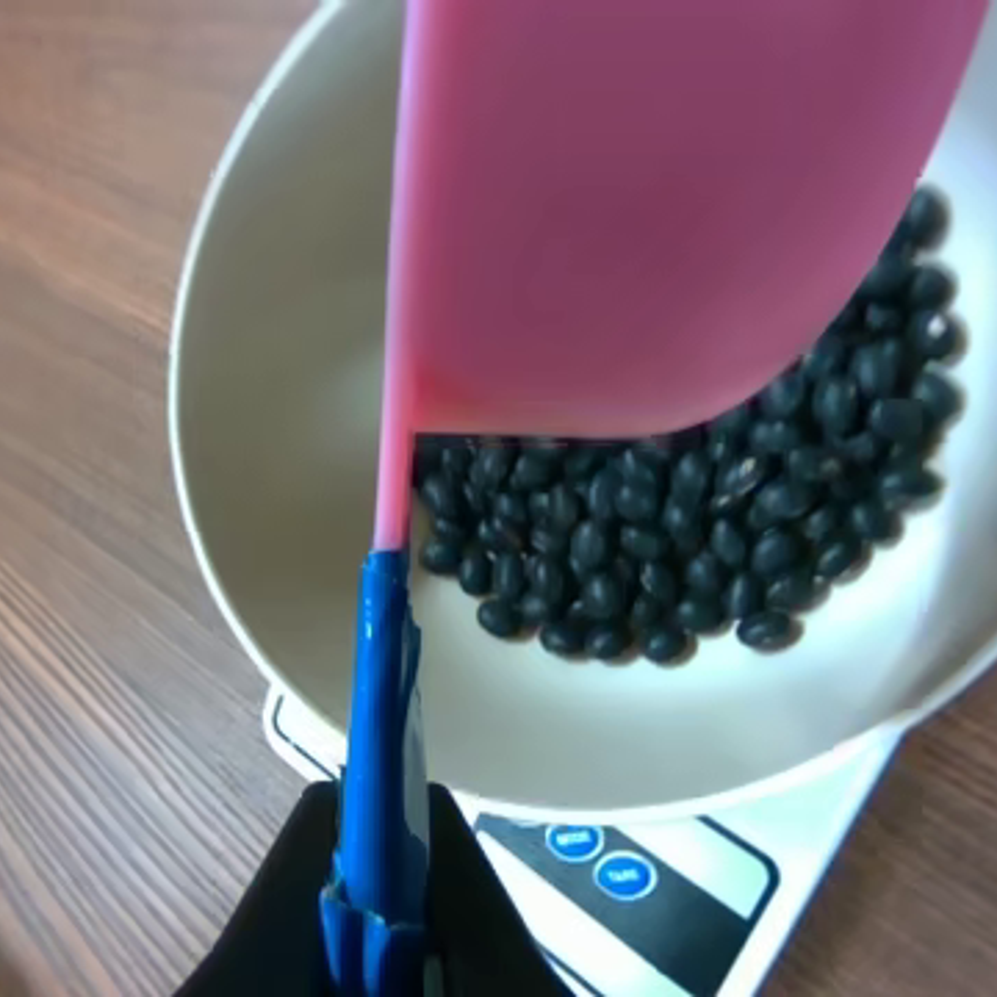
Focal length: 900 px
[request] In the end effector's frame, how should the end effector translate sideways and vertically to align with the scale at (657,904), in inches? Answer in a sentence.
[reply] Move the gripper 2.5 in to the right and 3.9 in down.
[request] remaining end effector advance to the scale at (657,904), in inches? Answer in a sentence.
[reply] To be level with the scale at (657,904), the gripper must still advance 3.0 in.
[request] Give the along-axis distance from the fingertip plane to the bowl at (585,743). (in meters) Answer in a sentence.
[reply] The bowl at (585,743) lies ahead of the gripper tips, along the gripper axis, by 0.056 m.
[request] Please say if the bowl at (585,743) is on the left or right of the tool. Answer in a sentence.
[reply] With respect to the fingers, the bowl at (585,743) is located on the right.
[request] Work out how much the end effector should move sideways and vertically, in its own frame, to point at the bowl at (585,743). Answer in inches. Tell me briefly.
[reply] You'd move 1.4 in to the right and 1.4 in down.
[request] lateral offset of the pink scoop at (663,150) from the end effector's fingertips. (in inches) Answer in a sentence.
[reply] The side-to-side move that centers the gripper on the pink scoop at (663,150) is 1.0 in to the right.
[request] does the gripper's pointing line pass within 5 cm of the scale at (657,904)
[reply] no
